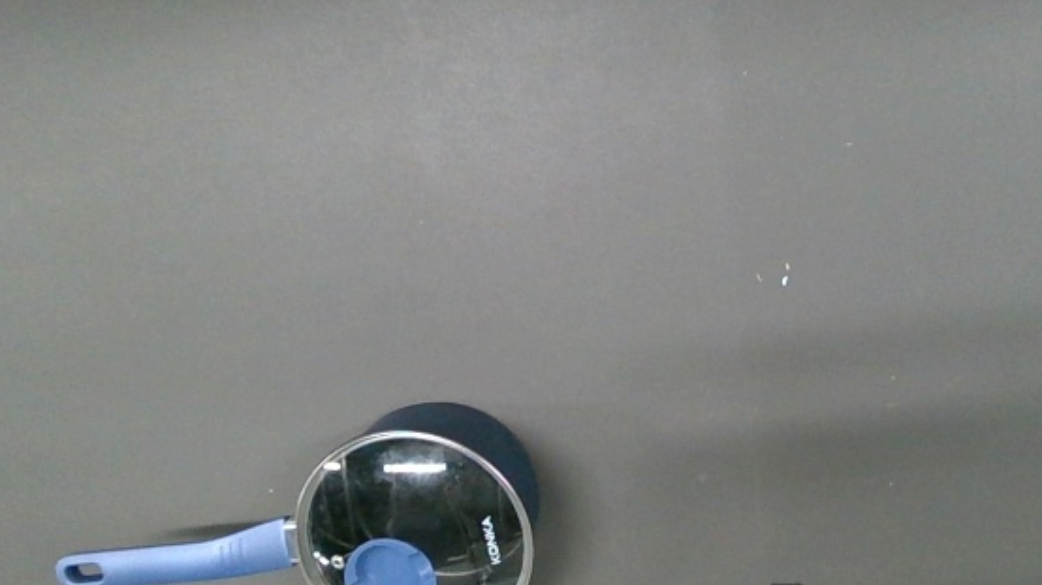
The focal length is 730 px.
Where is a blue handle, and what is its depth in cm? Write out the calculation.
Location: (256, 548)
Edges: (60, 582), (286, 542)
Size in the image = sqrt((286 - 60)^2 + (582 - 542)^2) = 230 px
True size: about 17.2 cm
Depth = focal length * true size / size in the image = 730 * 17.2 / 230 = 54.6 cm
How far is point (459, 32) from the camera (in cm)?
50.6
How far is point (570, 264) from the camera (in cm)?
54.1
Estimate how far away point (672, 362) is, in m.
0.554
